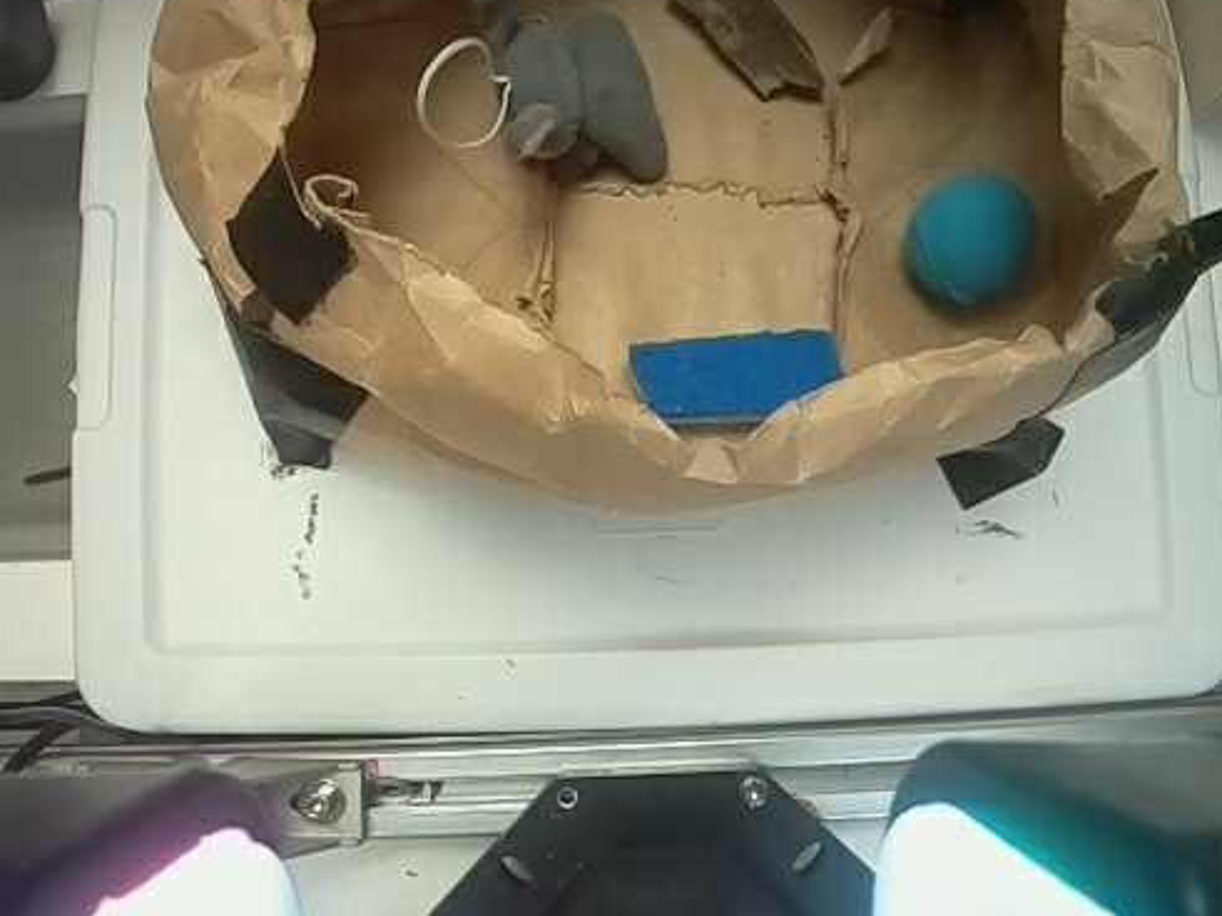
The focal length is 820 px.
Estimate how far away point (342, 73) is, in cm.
29.3
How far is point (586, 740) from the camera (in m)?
0.28
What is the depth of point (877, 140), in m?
0.29
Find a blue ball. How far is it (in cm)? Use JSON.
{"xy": [971, 235], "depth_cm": 26.1}
